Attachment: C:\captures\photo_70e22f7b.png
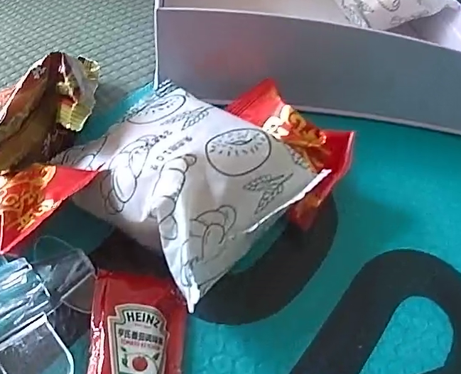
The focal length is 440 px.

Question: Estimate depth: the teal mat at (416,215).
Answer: ~21.6 cm

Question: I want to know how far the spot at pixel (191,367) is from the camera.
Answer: ~15.2 cm

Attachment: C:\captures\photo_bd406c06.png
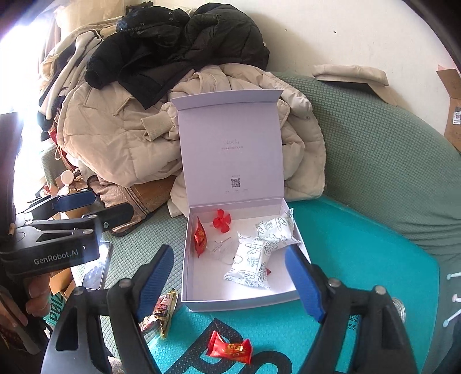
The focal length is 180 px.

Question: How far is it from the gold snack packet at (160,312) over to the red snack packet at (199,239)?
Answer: ~16.2 cm

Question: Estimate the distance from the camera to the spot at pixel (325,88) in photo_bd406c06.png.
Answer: ~33.5 cm

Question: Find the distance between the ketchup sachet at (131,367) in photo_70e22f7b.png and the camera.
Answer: ~13.6 cm

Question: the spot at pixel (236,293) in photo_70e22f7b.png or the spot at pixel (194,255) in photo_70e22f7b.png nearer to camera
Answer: The spot at pixel (194,255) in photo_70e22f7b.png

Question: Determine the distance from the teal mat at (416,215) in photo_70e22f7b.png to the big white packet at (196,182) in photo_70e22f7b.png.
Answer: ~12.6 cm

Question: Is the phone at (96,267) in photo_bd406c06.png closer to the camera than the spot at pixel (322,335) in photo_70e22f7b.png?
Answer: No

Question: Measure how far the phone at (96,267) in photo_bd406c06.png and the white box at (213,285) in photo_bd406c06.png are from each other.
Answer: ~29.7 cm

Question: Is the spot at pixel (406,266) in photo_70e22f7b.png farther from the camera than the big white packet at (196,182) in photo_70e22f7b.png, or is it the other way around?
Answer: The spot at pixel (406,266) in photo_70e22f7b.png

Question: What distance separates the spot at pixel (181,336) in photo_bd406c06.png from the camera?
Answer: ~23.1 cm

